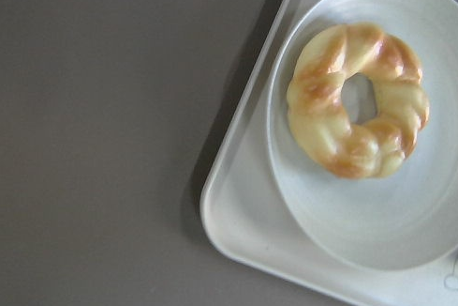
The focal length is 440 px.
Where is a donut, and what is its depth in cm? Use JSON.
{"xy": [373, 148], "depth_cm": 31.2}
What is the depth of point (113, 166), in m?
0.286
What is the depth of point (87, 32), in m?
0.282
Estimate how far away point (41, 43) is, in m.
0.274
